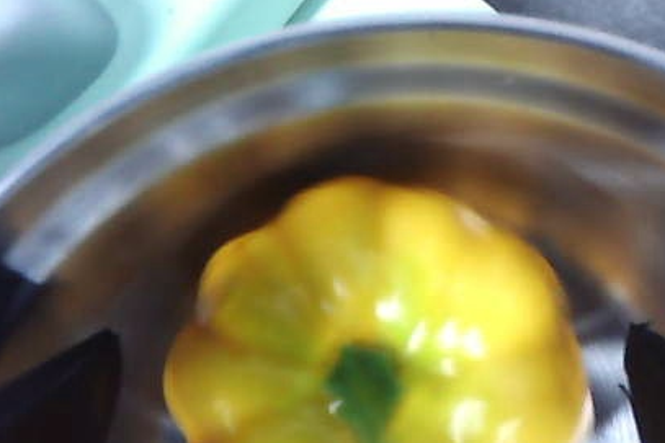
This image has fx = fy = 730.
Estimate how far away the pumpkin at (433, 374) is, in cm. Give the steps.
Real size: about 7.2 cm
Endpoints: (165, 374), (584, 374)
Apparent size = 584 - 165 = 419 px
Distance from the camera = focal length * real size / apparent size = 730 * 7.2 / 419 = 12.5 cm
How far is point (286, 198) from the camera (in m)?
0.130
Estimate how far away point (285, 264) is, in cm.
12.5
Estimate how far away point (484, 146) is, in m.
0.117
